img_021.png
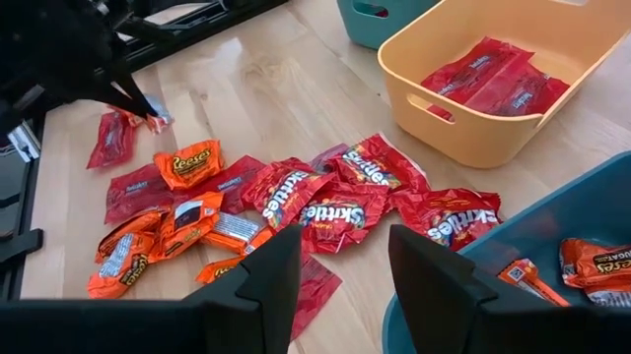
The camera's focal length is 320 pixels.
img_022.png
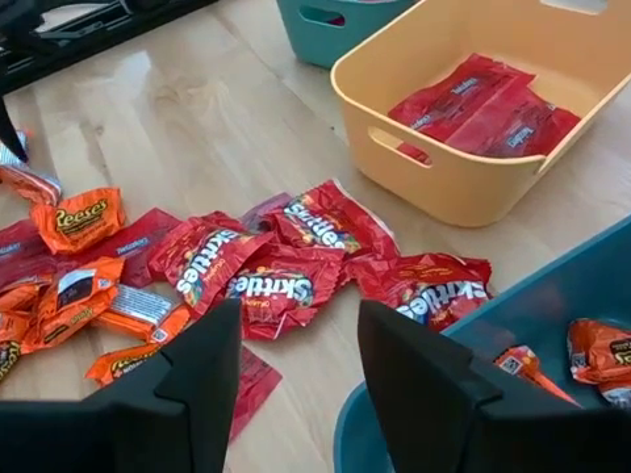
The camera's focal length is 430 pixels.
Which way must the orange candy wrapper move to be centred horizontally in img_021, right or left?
right
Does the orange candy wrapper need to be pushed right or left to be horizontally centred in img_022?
right
